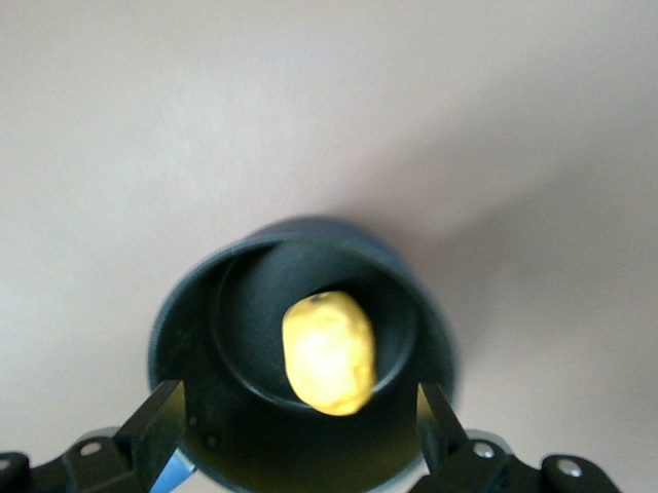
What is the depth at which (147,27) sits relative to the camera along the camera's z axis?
256mm

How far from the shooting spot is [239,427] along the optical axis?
27.0 centimetres

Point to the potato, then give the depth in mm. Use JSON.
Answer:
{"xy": [329, 352], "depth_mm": 243}

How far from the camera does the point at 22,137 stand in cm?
27.7

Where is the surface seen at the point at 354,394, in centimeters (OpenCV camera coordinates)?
(1.4, 9.3, 25.2)

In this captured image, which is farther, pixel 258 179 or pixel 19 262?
pixel 19 262

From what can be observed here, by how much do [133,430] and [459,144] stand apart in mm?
239

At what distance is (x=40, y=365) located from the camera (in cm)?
32.0

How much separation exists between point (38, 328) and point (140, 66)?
0.716 feet

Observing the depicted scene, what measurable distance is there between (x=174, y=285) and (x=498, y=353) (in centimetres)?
24.9

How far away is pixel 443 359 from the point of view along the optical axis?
224 millimetres

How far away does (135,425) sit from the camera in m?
0.118

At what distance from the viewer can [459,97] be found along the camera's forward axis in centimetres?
25.6

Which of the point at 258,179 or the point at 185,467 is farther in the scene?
the point at 258,179

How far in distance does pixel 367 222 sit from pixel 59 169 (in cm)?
22.3

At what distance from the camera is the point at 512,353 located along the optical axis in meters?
0.297

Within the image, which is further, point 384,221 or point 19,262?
point 19,262

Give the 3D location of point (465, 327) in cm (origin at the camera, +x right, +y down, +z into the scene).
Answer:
(9.9, 5.8, 29.3)
